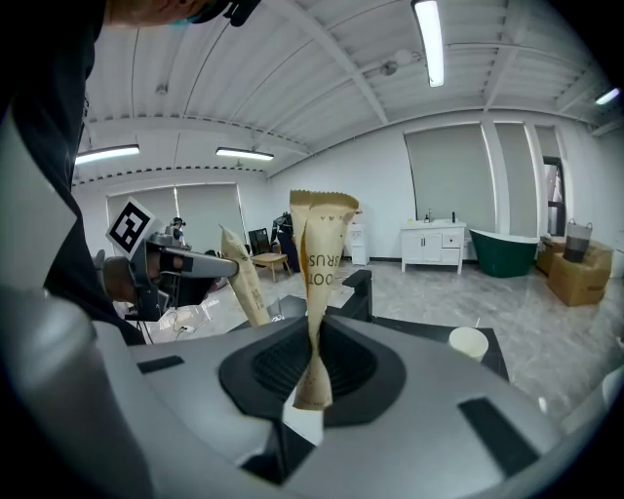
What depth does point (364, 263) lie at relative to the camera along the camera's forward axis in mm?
2944

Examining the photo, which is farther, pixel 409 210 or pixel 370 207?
pixel 370 207

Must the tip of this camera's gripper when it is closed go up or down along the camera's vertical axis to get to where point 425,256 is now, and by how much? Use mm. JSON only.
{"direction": "down", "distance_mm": 124}

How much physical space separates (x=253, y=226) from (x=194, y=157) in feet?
8.305

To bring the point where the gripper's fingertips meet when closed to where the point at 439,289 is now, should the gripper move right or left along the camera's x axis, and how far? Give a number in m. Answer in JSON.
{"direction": "right", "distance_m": 1.631}

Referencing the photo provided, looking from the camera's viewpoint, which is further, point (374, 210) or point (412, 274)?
point (374, 210)

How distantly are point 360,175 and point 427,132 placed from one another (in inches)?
63.58

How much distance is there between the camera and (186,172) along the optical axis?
9.227 ft

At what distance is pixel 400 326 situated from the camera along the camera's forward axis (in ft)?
1.254

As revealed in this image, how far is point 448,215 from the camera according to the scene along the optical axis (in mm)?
2112

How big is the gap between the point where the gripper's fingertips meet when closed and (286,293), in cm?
236.5

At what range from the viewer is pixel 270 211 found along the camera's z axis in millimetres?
4838

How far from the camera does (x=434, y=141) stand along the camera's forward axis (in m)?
1.902

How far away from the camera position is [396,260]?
2817 mm

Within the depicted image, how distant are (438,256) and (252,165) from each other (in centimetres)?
494.1

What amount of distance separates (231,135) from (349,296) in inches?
122.06

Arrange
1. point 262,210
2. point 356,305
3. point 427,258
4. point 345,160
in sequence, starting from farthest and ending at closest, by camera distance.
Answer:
point 262,210, point 345,160, point 427,258, point 356,305

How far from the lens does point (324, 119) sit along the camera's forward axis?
221.3cm

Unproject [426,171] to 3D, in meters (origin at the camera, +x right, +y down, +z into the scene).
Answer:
(2.041, -1.378, 2.154)

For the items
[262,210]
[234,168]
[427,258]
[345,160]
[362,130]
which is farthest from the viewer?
[262,210]

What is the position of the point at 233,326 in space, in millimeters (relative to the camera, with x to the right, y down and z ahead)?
(-1076, 1053, 1642)

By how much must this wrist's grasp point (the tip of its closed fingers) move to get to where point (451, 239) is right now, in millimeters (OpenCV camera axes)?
(2051, -152, 1632)

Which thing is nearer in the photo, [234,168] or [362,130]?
[362,130]

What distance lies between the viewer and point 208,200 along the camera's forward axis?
343.9 cm

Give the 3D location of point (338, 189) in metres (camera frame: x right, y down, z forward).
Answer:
(0.537, -1.305, 3.257)

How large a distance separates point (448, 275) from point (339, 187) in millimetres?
2744

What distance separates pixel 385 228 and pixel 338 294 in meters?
1.722
